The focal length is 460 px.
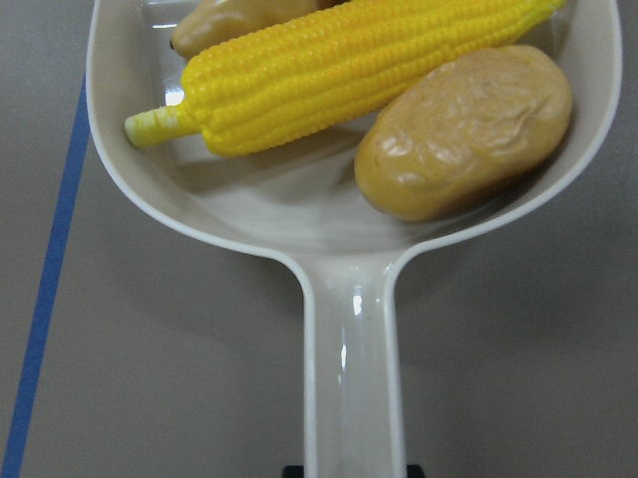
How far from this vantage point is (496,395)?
0.220m

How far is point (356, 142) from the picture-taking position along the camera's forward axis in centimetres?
22.9

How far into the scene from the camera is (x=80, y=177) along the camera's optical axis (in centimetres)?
25.0

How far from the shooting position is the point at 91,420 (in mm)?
235

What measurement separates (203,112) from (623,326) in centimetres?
21.5

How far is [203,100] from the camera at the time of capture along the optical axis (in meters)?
0.186

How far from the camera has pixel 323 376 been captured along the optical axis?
0.147 m

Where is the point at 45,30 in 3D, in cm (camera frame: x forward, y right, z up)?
(26.2, -15.6, 12.0)

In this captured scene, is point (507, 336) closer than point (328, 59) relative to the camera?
No

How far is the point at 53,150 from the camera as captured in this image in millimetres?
253

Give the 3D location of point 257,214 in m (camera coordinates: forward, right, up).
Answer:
(0.222, -0.030, 0.013)

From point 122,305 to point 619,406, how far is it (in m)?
0.248

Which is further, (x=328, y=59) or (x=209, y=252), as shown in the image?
(x=209, y=252)

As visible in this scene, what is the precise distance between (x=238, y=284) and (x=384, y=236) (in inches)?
3.08

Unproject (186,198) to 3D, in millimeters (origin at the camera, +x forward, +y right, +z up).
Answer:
(219, -63, 20)

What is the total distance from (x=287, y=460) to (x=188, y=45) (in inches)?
8.02

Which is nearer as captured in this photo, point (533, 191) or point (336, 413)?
point (336, 413)

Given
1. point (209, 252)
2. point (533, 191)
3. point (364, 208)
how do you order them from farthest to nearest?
point (209, 252)
point (364, 208)
point (533, 191)

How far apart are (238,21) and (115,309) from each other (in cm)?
15.5

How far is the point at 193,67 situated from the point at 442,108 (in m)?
0.100

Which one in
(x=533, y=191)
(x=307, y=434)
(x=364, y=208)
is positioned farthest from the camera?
(x=364, y=208)

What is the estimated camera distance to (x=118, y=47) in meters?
0.216

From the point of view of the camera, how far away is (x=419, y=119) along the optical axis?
0.183 m
